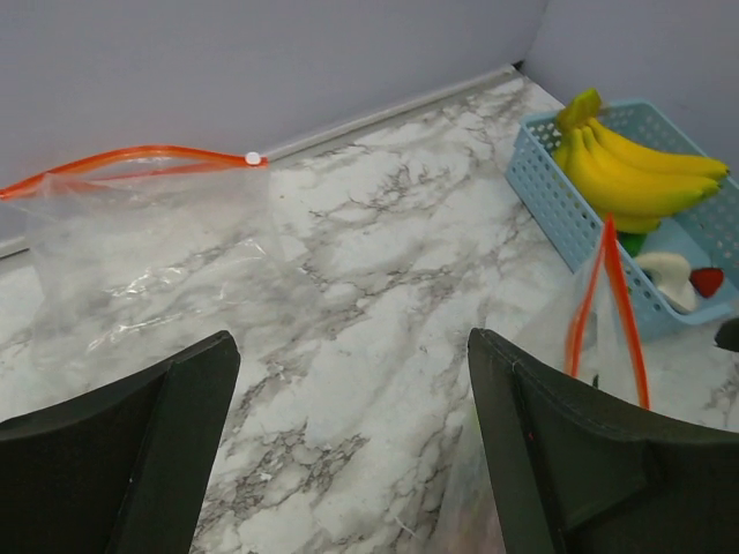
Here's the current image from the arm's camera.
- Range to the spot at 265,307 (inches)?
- 18 inches
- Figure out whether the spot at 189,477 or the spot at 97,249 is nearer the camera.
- The spot at 189,477
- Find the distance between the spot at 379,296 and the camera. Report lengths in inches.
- 19 inches
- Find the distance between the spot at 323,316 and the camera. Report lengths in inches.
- 18 inches
